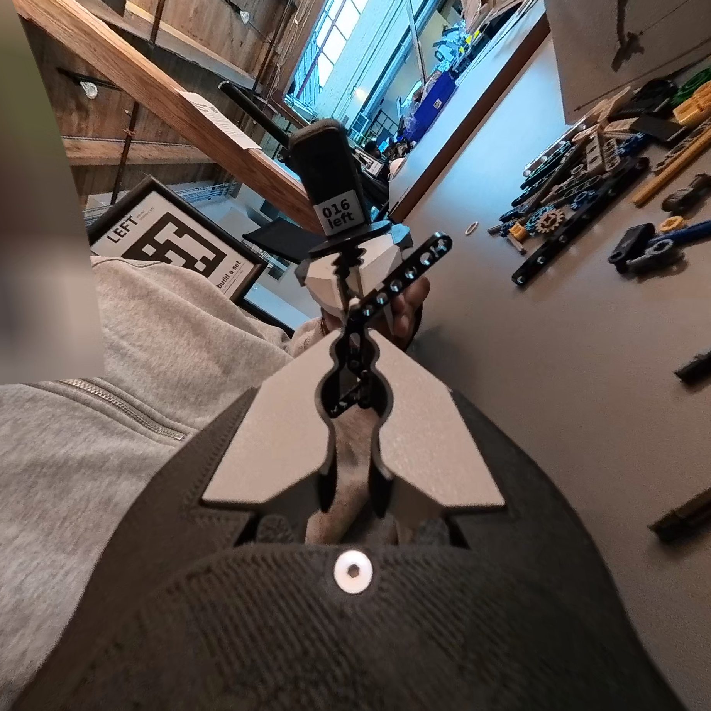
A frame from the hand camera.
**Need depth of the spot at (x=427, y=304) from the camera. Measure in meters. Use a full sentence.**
The estimated depth of the spot at (x=427, y=304) from the camera is 0.332 m.

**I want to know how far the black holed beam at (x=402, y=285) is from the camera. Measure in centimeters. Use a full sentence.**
In camera coordinates, the black holed beam at (x=402, y=285) has a depth of 13.5 cm.

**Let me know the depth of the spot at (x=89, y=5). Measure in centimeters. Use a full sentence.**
The z-distance from the camera to the spot at (x=89, y=5) is 189.0 cm.

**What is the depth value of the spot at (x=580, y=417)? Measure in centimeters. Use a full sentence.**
Seen from the camera, the spot at (x=580, y=417) lies at a depth of 12.5 cm.

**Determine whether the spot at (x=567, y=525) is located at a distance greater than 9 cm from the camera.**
no

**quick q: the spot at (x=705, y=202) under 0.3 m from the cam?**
yes

